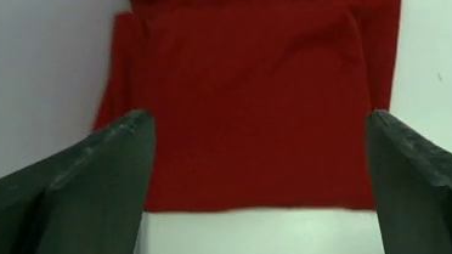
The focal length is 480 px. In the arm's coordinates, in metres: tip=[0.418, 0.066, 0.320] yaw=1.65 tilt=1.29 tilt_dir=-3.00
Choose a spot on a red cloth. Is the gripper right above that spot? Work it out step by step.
Red cloth: pixel (259, 77)
Spot straight below the gripper: (349, 208)
Offset right in the picture ≈ -0.073 m
Offset up in the picture ≈ 0.117 m
Picture right, in the arm's axes = (cos(yaw), sin(yaw)) = (cos(1.65), sin(1.65)) = (-0.079, 0.997)
Picture up, in the arm's axes = (-sin(yaw), cos(yaw)) = (-0.997, -0.079)
Move = offset right × picture right + offset up × picture up = -0.073 × (-0.079, 0.997) + 0.117 × (-0.997, -0.079) = (-0.111, -0.082) m
New position = tip + move = (0.418, 0.066) + (-0.111, -0.082) = (0.307, -0.016) m
Length of the move = √((-0.111)² + (-0.082)²) = 0.138 m
Lined up (within 0.02 m)? 0.138 ≥ 0.02, so no
